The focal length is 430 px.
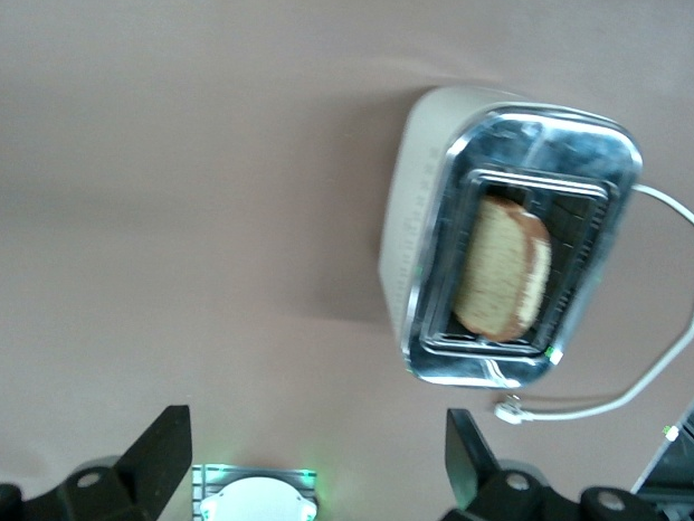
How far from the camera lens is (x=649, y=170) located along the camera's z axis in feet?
1.652

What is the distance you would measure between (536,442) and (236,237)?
0.577 metres

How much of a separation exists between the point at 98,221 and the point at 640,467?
3.026 feet

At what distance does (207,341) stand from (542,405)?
1.668 ft

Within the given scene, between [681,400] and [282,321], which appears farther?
[681,400]

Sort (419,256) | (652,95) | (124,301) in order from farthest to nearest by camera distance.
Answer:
(124,301)
(652,95)
(419,256)

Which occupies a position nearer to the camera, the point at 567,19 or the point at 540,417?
the point at 567,19

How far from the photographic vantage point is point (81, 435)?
0.633 meters

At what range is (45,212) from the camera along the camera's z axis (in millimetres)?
485

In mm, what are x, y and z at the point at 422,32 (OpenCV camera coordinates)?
(76, -227, 427)

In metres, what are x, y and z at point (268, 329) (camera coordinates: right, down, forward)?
(-0.103, 0.090, 0.571)

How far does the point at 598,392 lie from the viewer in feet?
2.153

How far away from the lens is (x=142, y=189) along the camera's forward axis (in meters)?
0.480

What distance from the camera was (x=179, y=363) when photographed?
0.587 m

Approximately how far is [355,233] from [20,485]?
0.657m

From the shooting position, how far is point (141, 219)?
0.495 meters

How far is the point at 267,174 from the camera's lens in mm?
481

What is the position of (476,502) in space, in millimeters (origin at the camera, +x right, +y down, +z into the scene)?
(30, 56, 98)

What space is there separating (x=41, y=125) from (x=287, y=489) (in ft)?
1.986

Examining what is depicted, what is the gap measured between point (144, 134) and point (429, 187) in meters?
0.312

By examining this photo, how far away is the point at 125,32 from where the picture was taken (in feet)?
1.355

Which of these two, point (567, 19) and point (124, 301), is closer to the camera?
point (567, 19)

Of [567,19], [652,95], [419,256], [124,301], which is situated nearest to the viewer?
[419,256]
